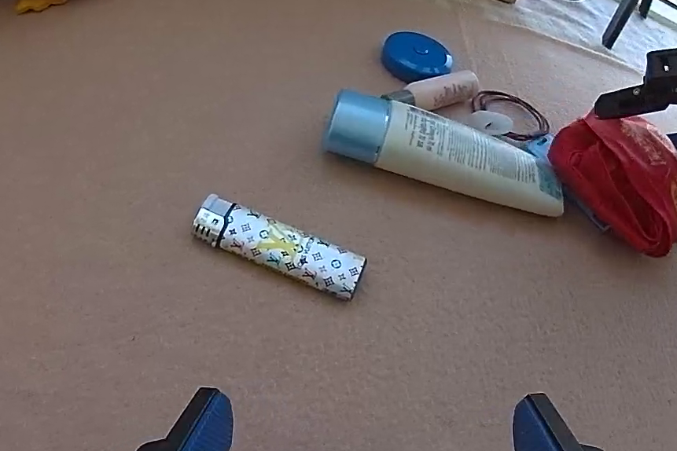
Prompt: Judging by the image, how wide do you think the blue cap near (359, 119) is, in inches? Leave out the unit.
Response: 1.2

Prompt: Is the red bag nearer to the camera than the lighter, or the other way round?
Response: lighter

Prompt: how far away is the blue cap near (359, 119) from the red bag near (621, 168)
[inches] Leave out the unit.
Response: 6.2

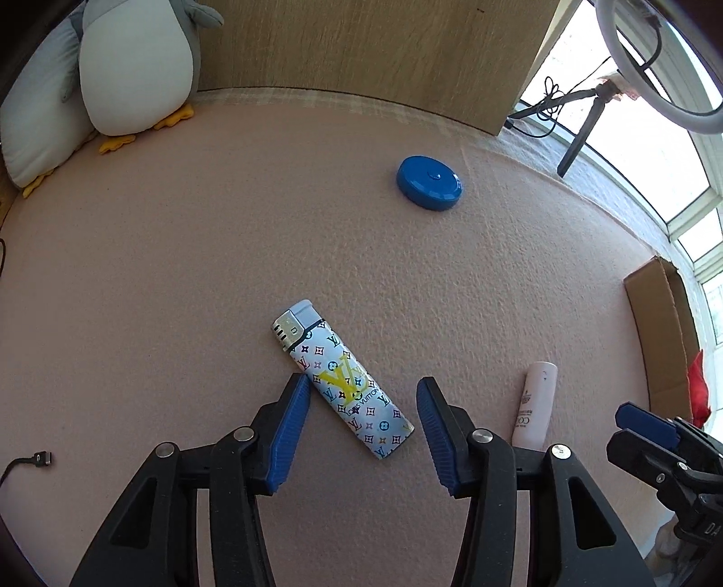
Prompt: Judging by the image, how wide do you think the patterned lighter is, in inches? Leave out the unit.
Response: 0.9

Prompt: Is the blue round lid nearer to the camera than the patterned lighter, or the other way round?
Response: patterned lighter

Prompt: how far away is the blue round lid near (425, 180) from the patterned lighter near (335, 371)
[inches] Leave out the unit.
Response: 5.7

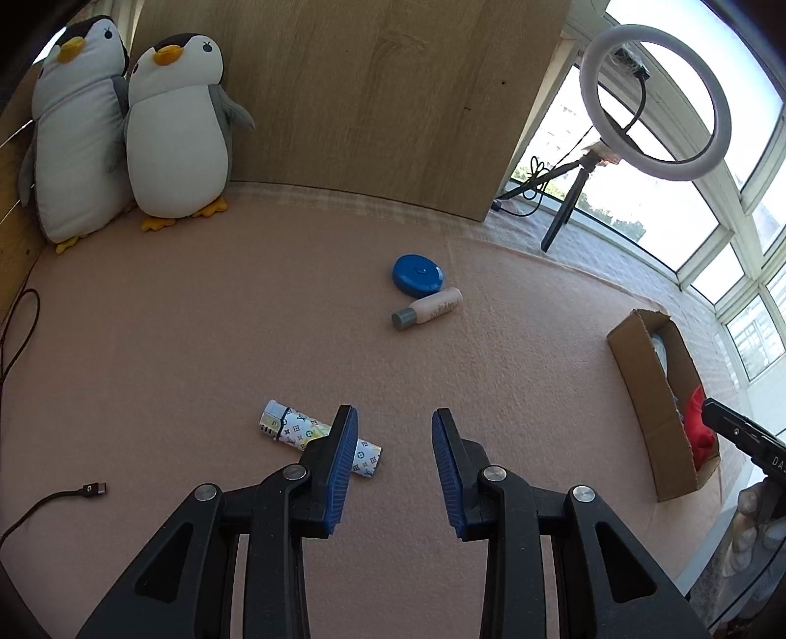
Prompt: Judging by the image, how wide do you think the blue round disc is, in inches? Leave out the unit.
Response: 1.9

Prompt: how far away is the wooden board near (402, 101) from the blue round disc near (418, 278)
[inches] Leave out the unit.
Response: 8.8

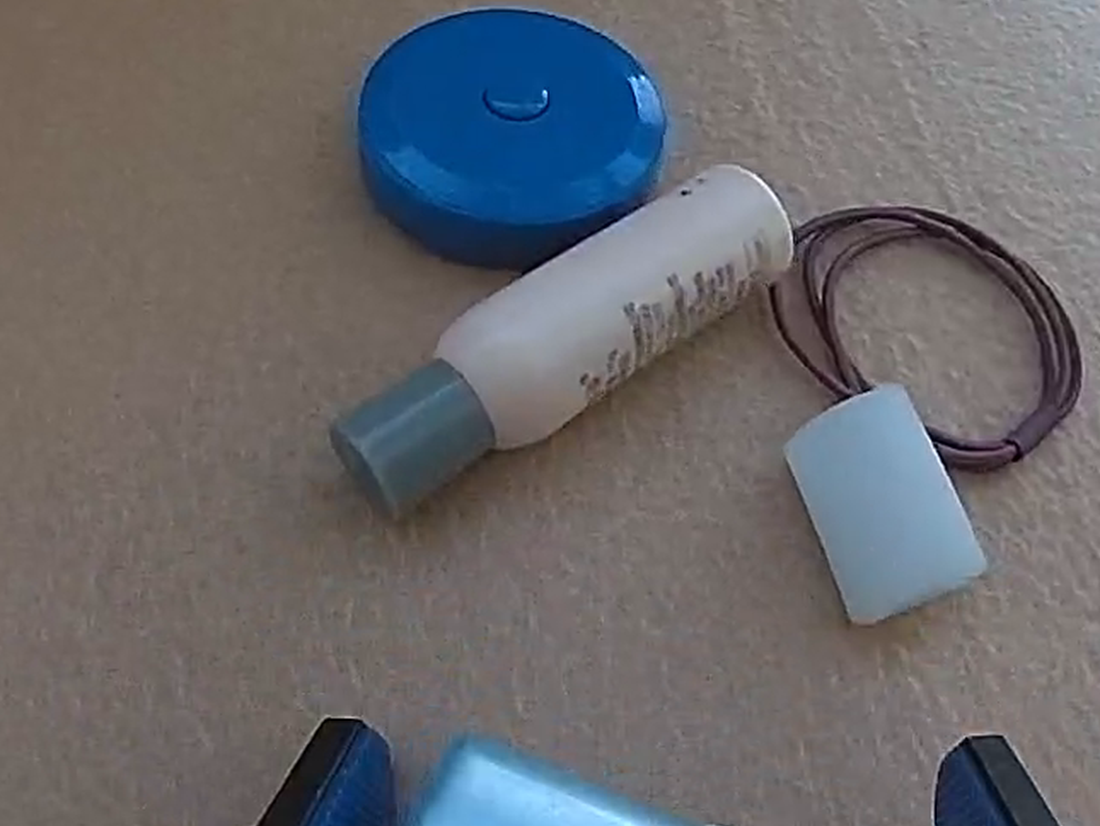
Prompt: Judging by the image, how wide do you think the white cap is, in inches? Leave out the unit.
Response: 0.8

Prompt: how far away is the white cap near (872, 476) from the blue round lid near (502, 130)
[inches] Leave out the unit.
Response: 3.0

